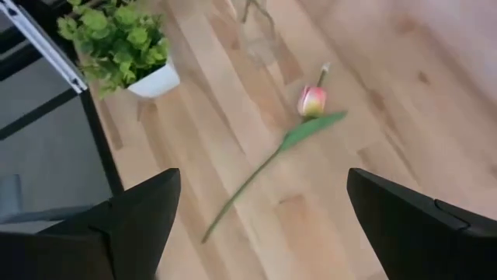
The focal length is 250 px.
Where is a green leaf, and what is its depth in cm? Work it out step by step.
Pixel: (311, 127)
Endpoints: (281, 144), (336, 112)
Span in pixels = sqrt((336 - 281)^2 + (144 - 112)^2) = 64 px
True span ≈ 8.7 cm
Distance = focal length * true span / span in pixels = 250 * 8.7 / 64 = 34.0 cm
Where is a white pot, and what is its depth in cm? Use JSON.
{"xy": [161, 81], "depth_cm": 35.9}
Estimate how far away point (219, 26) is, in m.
0.404
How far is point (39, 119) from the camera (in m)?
1.464
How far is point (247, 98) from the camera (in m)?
0.373
